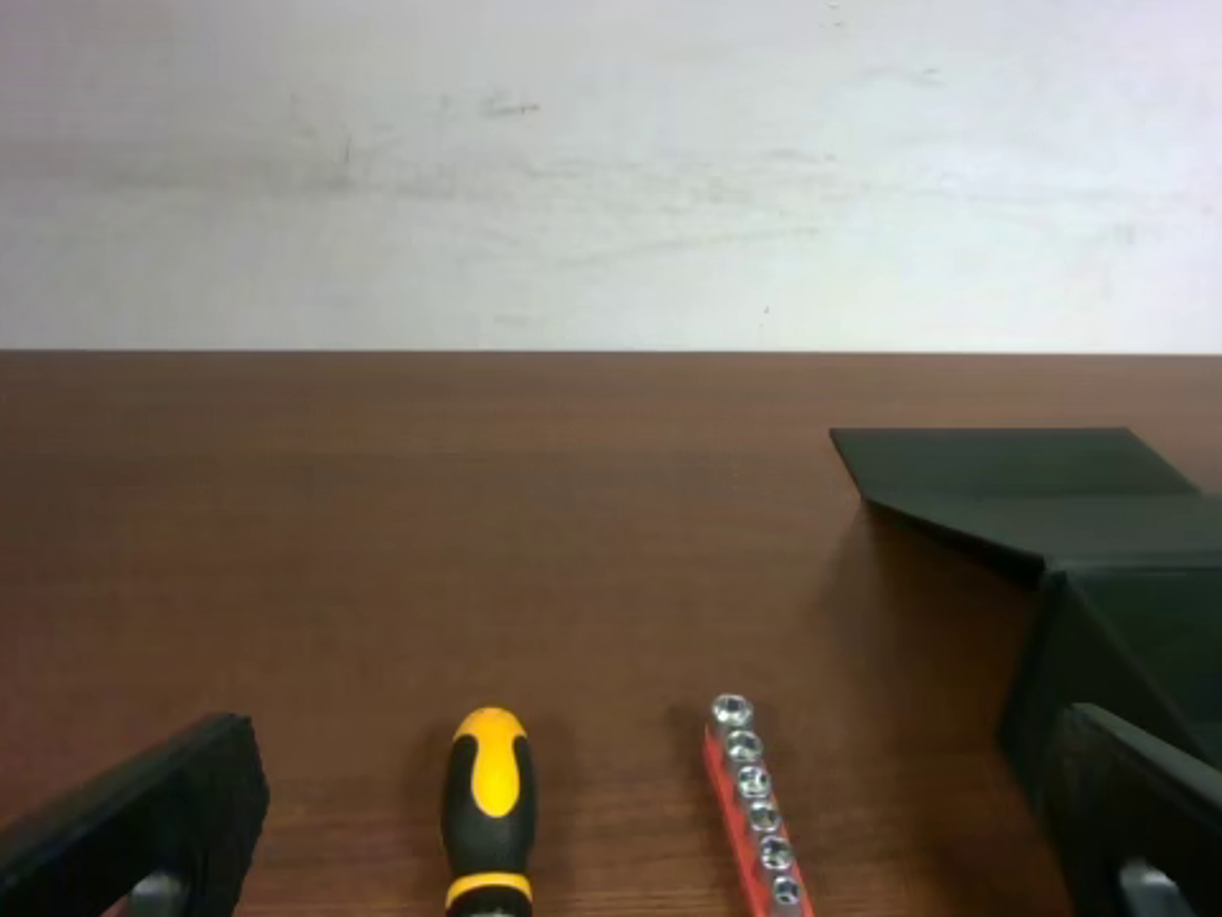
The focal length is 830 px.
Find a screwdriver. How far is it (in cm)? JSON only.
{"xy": [490, 793], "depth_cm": 25.1}
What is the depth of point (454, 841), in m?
0.243
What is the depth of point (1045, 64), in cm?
54.6
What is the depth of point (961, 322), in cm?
63.7
